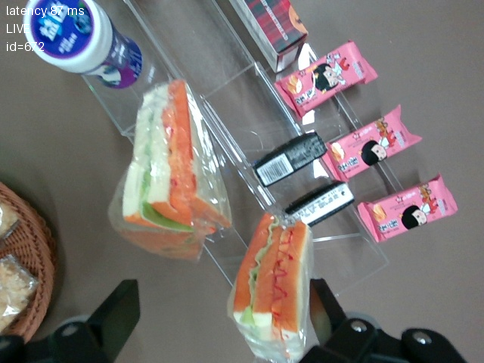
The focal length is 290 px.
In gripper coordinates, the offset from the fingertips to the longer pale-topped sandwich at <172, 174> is 0.040 m to the left, 0.053 m up and 0.050 m forward.
